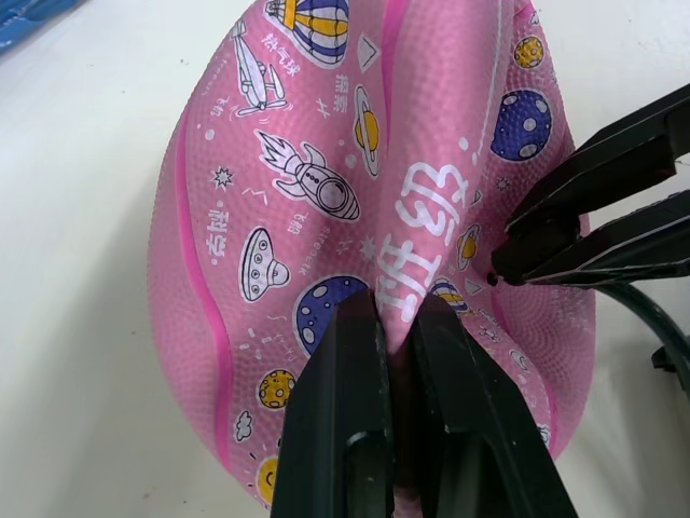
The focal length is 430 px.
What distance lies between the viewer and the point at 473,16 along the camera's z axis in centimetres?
7.3

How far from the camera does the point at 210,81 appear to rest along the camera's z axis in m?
0.125

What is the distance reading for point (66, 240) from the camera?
0.793 ft

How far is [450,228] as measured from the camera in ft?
0.230

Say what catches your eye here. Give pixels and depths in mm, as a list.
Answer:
- sagging pink ball (322,194): 122 mm

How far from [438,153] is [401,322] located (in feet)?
0.093

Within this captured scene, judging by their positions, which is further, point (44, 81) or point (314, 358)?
point (44, 81)

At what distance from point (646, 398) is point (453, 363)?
178 mm

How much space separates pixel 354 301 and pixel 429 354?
1.8cm

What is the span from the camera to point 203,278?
0.383ft

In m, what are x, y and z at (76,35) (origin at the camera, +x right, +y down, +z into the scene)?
(-0.204, -0.168, 0.313)

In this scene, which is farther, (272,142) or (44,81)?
(44,81)

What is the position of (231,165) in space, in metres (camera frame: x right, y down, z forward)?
(-0.032, -0.026, 0.118)

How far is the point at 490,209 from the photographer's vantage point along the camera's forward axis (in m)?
0.146

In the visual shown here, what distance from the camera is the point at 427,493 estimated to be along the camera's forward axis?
65 mm

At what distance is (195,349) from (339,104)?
0.262 feet

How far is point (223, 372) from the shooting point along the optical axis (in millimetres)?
112

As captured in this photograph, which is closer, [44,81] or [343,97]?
[343,97]
